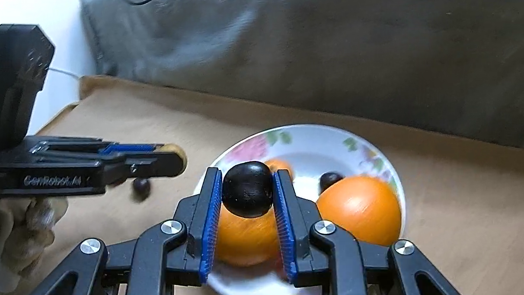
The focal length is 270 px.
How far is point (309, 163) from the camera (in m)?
0.248
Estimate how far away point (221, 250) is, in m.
0.160
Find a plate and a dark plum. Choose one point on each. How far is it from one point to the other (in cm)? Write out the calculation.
Plate: at (328, 139), depth ≈ 24.8 cm
Dark plum: at (246, 189), depth ≈ 11.8 cm
Gap across the image ≈ 8.1 cm
Depth gap = 24.8 - 11.8 = 13.0 cm
Distance = sqrt(gap across the image^2 + depth gap^2) = sqrt(8.1^2 + 13.0^2) = 15.3 cm
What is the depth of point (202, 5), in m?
0.285
